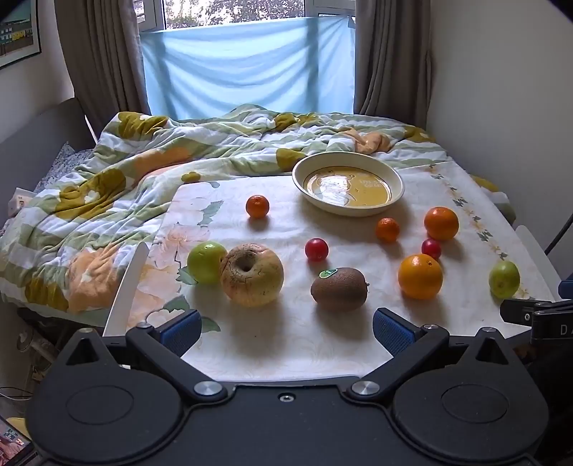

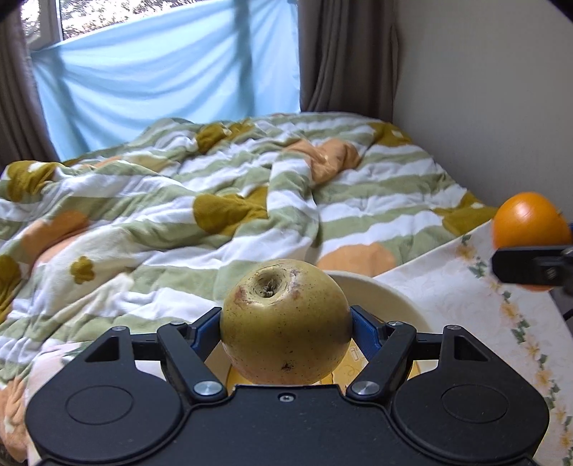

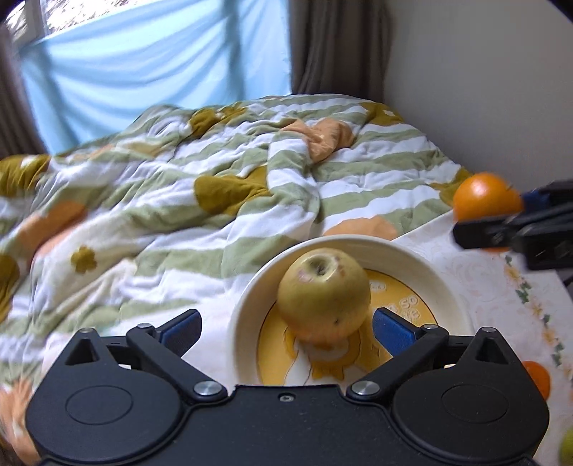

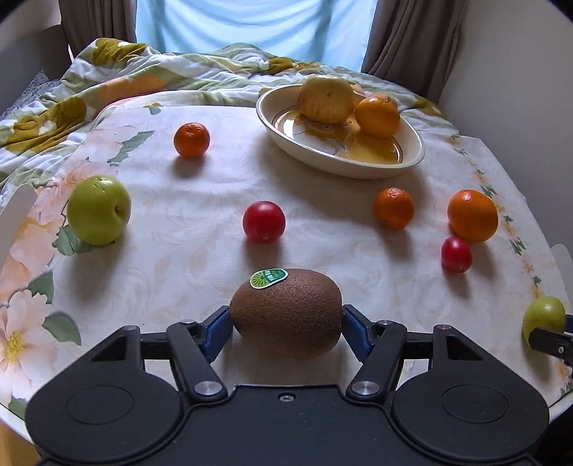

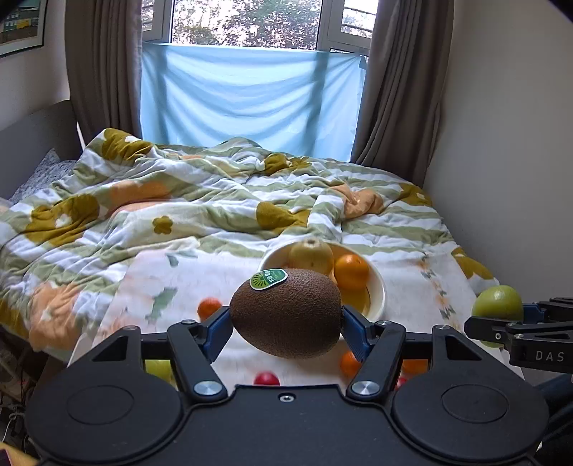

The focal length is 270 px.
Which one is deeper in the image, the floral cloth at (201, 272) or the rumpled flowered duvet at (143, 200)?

rumpled flowered duvet

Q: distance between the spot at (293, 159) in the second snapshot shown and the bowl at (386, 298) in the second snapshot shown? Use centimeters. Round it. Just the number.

54

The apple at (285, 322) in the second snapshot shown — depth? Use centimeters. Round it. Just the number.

11

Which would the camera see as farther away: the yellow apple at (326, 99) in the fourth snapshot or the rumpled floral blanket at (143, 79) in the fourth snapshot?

rumpled floral blanket

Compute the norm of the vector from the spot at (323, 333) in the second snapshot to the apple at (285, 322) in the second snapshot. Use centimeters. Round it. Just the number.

2

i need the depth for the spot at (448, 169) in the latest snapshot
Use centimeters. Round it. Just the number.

114

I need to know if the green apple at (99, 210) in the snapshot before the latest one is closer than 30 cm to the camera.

yes

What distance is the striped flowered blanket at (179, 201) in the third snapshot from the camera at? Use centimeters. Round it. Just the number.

54

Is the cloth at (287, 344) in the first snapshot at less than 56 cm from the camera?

yes

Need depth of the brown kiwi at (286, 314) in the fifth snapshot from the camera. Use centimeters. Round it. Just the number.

12

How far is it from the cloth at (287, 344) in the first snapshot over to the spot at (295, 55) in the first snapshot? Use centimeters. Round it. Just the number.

162

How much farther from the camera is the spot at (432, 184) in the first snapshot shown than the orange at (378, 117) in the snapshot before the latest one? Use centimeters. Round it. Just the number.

22

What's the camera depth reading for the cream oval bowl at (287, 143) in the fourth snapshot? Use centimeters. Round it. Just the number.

23

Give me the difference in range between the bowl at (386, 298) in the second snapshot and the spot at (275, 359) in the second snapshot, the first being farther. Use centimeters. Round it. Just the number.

11

